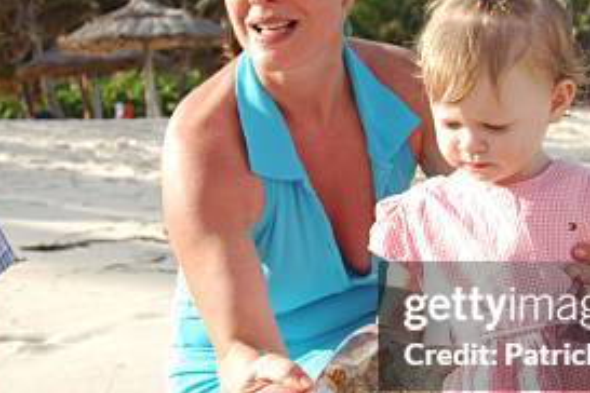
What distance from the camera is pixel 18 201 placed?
7.64 metres

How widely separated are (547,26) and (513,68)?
9 centimetres

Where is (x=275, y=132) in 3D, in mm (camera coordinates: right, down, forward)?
(-39, -126, 2160)

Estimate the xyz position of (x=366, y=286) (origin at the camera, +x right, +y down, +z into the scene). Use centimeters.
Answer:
(15, 19, 230)

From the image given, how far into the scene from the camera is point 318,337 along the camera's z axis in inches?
89.4

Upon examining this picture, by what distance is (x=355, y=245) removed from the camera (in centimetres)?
230

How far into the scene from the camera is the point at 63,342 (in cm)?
385

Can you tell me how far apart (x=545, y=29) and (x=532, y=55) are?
0.04 m

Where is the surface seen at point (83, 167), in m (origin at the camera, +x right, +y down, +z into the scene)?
(-1.92, -0.26, 9.81)

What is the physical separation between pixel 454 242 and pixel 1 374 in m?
2.15

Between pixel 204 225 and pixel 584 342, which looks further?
pixel 204 225

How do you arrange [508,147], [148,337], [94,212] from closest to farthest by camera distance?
[508,147], [148,337], [94,212]

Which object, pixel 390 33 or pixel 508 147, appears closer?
pixel 508 147

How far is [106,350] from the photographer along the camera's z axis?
371 centimetres

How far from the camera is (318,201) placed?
2.20 meters

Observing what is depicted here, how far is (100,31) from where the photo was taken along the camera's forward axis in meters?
19.5

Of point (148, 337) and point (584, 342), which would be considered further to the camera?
point (148, 337)

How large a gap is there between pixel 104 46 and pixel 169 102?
5.95m

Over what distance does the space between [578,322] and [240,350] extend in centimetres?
56

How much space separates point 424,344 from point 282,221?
595 mm

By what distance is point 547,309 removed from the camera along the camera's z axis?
168cm

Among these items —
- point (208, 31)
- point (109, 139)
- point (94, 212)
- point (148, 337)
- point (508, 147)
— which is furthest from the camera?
point (208, 31)

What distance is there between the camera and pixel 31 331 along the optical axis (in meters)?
4.01
